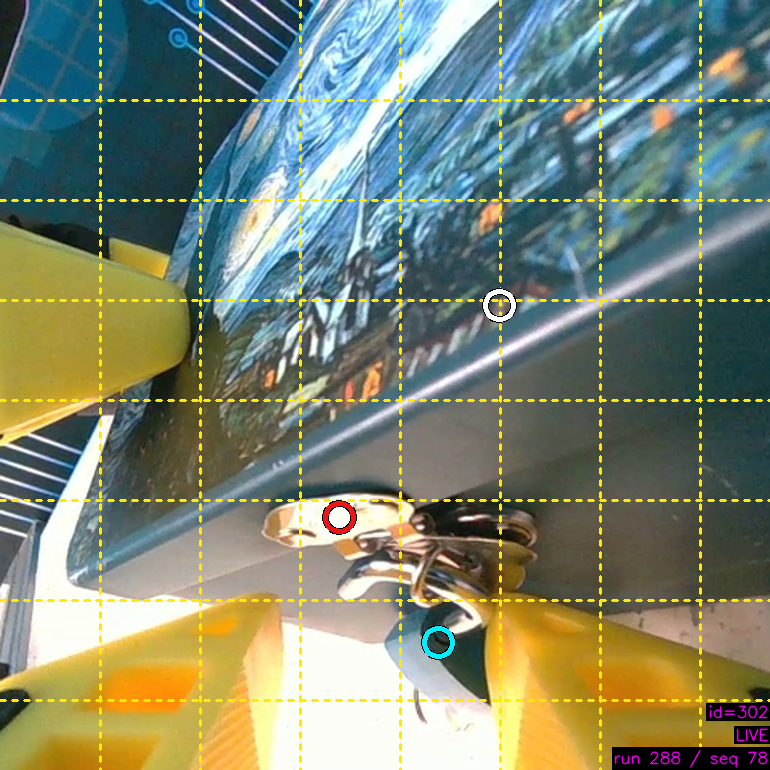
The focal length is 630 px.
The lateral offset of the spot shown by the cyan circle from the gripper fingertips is 0.01m to the right.
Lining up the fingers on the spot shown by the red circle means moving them 0.00m to the left and 0.03m up.
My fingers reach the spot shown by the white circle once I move 0.01m to the right, 0.06m up and 0.02m back.
